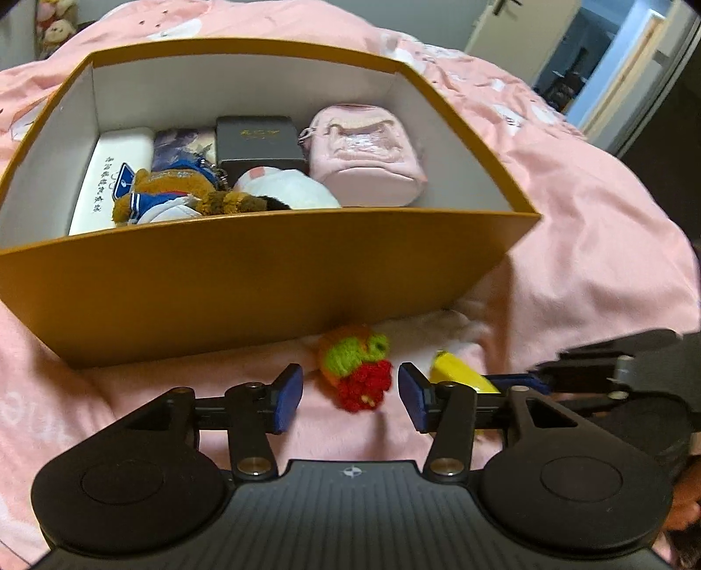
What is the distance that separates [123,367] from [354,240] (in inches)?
6.02

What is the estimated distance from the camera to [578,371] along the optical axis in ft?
0.509

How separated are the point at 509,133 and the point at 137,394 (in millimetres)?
521

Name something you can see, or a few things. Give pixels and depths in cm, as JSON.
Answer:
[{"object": "pink pouch", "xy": [366, 154], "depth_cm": 24.2}, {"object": "white case", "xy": [112, 176], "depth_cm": 18.9}, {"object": "dark box", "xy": [259, 143], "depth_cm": 24.7}, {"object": "crochet charm", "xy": [357, 366], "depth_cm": 18.4}, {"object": "pink bedspread", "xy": [592, 246], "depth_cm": 20.3}]

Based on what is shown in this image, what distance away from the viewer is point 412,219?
0.131 metres

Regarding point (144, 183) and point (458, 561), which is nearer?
point (458, 561)

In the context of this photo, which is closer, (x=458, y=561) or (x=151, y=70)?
(x=458, y=561)

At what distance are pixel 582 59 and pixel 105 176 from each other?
4832 mm

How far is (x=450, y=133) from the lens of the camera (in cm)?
23.7

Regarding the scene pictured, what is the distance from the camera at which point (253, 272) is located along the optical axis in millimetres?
127

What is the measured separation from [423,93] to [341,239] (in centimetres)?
21.4

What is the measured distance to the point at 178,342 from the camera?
15.7 cm

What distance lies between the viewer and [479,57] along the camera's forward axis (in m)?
1.567

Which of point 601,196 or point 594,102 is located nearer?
point 601,196

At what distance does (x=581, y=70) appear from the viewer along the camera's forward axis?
8.505 ft

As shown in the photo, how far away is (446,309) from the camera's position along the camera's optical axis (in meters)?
0.271

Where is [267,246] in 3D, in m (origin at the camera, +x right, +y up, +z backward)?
(-0.031, 0.016, -0.116)

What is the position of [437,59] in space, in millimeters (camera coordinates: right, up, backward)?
(256, 689, -769)
